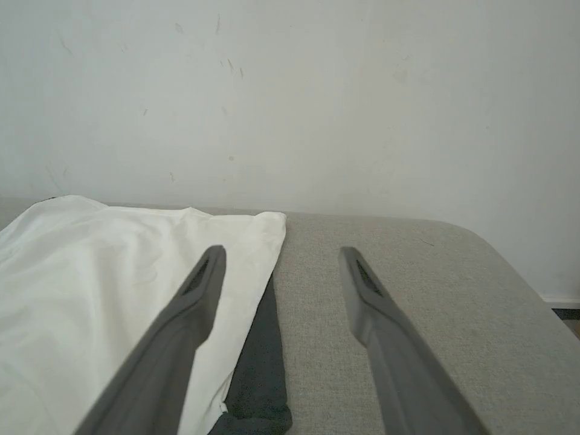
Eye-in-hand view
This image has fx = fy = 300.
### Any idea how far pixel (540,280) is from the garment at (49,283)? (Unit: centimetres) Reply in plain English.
The garment at (49,283) lies at a distance from pixel (540,280) of about 95.7 centimetres.

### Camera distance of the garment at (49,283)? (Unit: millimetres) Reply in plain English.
The garment at (49,283) sits 297 millimetres from the camera.

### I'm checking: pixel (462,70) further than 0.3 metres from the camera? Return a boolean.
True

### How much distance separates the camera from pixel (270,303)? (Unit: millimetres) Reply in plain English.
Seen from the camera, pixel (270,303) lies at a depth of 298 millimetres.

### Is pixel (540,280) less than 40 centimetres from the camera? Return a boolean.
False

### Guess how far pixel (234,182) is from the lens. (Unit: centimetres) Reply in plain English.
In this image, the depth of pixel (234,182) is roughly 60.8 centimetres.

